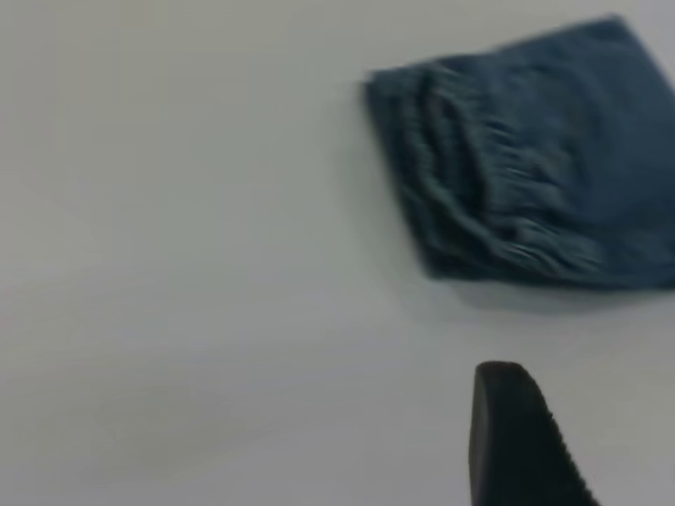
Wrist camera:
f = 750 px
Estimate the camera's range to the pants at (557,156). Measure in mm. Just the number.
521
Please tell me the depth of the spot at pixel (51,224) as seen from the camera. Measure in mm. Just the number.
483
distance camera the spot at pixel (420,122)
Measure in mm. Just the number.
533
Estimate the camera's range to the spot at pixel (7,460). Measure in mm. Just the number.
398
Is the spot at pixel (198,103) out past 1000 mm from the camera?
no
